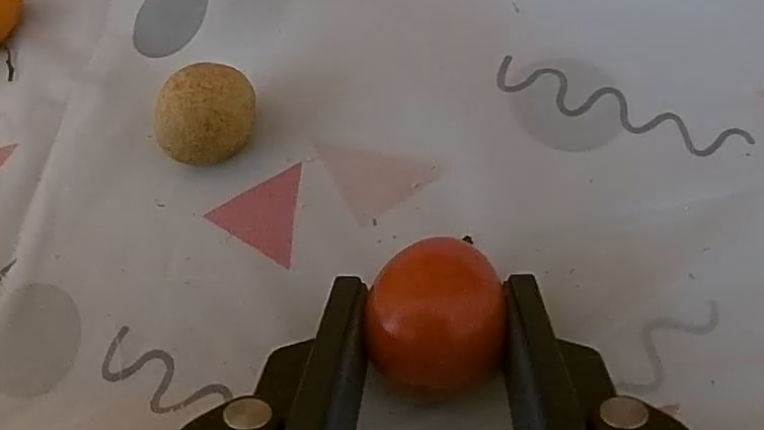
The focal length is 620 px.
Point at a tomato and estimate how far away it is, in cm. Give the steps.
Location: (437, 315)
Endpoints: (434, 237), (434, 396)
Size in the image = 396 - 237 = 159 px
Actual size: about 2.8 cm
Distance from the camera = focal length * actual size / size in the image = 620 * 2.8 / 159 = 10.9 cm
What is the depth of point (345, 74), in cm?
16.6
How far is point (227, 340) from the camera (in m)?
0.121
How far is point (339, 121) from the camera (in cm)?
15.6
